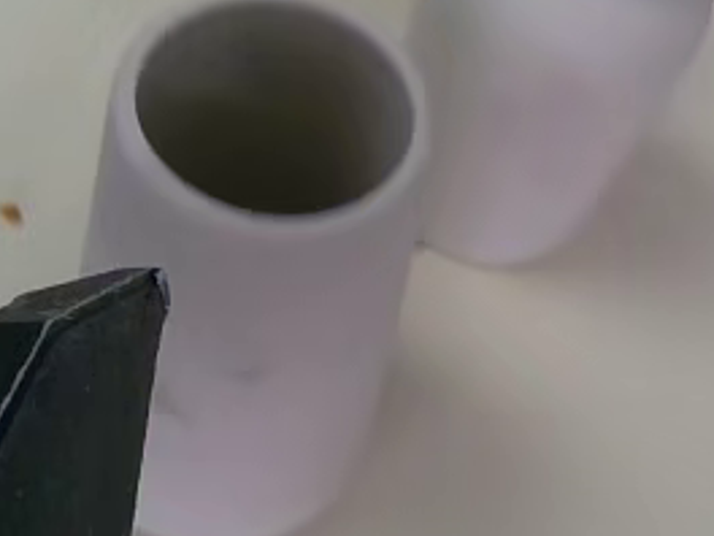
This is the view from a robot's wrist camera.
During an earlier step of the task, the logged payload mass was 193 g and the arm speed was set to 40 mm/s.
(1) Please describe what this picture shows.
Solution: Two pale, pinkish-white containers, one with a visible round opening, stand close together on a light surface, with part of a dark gripper finger at the lower left.
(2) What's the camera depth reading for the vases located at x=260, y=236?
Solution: Around 17.5 centimetres
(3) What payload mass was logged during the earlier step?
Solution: The logged payload mass was 193 g.
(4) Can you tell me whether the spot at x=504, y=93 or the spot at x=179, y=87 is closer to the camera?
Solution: The spot at x=179, y=87
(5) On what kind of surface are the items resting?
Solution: A plain, off-white surface
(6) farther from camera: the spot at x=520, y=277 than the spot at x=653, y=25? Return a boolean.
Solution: True
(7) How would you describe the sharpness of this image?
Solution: Soft and somewhat blurry
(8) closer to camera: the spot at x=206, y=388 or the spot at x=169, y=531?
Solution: The spot at x=206, y=388
